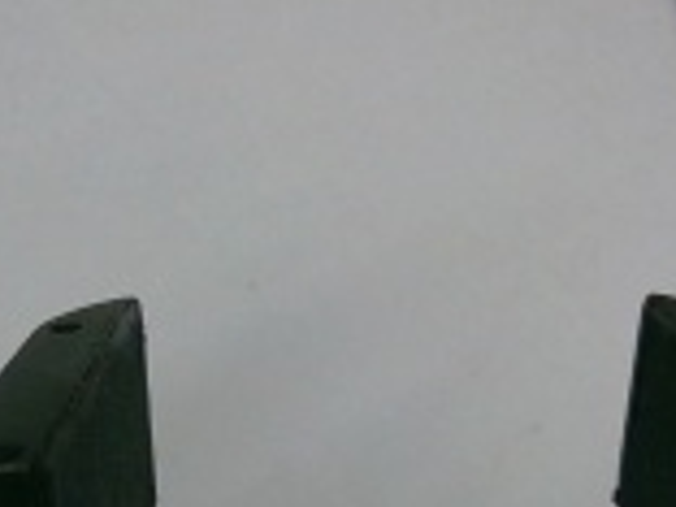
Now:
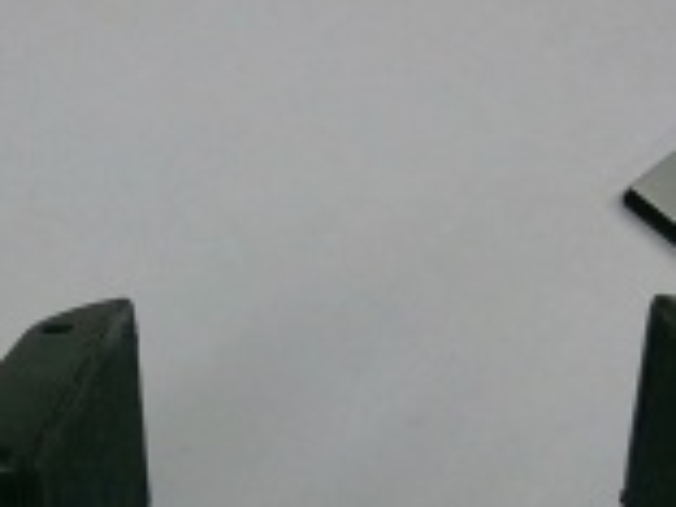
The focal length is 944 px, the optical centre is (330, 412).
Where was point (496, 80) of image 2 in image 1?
[618, 102]
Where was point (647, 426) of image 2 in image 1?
on the gripper
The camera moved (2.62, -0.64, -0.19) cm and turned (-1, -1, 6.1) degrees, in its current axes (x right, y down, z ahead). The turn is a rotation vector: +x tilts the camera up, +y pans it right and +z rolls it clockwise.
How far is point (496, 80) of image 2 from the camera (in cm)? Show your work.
Match in image 1: (618, 102)
Lens distortion: small
Without the rotation = (618, 102) rotated by (1, 1, -6.1) degrees = (602, 52)
Shift in x = 602 - 496 = 106 px
Pixels from centre = 602 - 330 = 272 px
Depth = (focal length * move right - pixels from centre * move ahead) / shift = (944 * 2.62 - 272 * (-0.19)) / 106 = (2473.28 - (-51.68)) / 106 = 2524.96 / 106 = 23.8 cm
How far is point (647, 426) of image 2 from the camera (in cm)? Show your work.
Match in image 1: it moves with the camera, so can't triangulate
Depth by eye: about 10.7 cm
